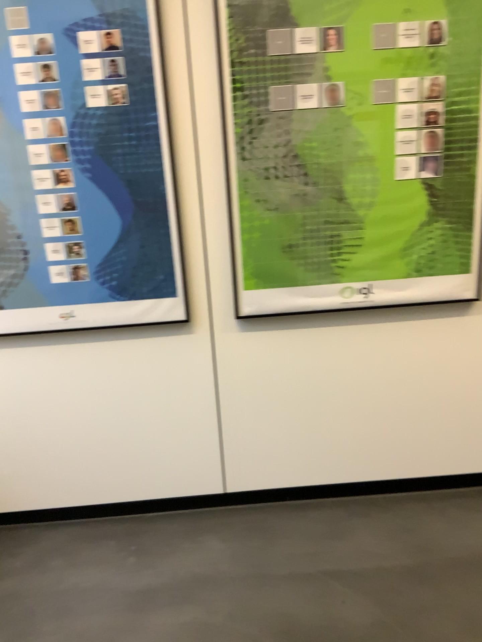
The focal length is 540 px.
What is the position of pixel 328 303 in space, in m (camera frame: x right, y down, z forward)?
(0.33, -0.04, 2.00)

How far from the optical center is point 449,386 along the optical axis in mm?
2145

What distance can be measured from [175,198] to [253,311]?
50 centimetres

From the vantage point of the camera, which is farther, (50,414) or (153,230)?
(50,414)

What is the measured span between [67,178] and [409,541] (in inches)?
71.1

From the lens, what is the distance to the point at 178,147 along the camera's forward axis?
1823 mm

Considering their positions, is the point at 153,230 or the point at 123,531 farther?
the point at 123,531

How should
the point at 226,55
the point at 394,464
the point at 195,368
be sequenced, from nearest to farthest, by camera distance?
1. the point at 226,55
2. the point at 195,368
3. the point at 394,464

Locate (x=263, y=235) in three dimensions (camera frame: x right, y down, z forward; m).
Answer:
(0.08, -0.28, 1.92)

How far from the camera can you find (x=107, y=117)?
1776 millimetres

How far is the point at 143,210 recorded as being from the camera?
1873 millimetres

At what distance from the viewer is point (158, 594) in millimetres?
1827

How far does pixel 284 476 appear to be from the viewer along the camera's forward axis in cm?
224

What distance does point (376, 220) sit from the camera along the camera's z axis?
191cm

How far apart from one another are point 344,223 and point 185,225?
0.56 metres

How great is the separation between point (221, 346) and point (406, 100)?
1081 millimetres

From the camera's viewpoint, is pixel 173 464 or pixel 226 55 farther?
pixel 173 464

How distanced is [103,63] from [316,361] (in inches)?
50.8

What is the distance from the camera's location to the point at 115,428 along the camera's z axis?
214 centimetres

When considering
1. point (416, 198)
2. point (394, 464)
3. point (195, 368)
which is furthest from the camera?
point (394, 464)

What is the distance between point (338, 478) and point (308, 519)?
0.70 feet

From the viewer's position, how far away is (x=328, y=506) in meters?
2.23

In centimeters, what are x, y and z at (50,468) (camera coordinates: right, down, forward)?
(-77, 63, 218)
